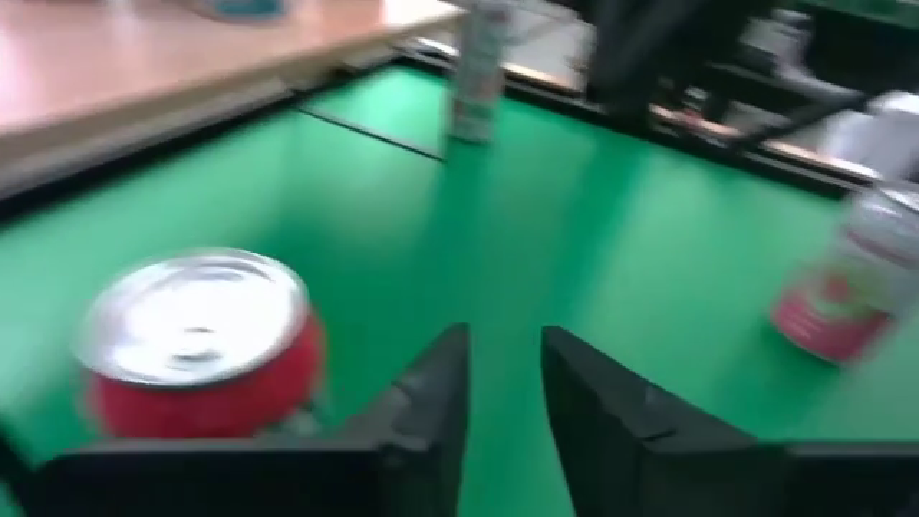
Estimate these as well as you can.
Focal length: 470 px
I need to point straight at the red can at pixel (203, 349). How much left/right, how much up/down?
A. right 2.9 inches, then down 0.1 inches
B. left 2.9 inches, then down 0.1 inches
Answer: B. left 2.9 inches, then down 0.1 inches
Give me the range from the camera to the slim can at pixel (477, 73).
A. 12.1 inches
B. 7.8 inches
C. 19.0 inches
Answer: C. 19.0 inches
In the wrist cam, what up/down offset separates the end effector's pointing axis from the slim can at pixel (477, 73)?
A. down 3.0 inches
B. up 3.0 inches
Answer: B. up 3.0 inches
